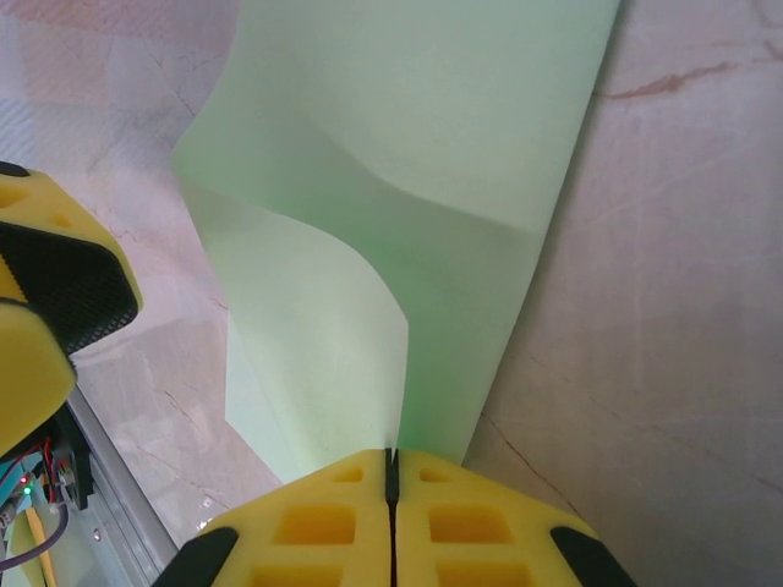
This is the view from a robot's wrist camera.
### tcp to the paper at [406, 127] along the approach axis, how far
around 23 millimeters

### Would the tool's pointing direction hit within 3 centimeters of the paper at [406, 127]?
no

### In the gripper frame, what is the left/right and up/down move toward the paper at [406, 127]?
right 2 millimeters, up 61 millimeters

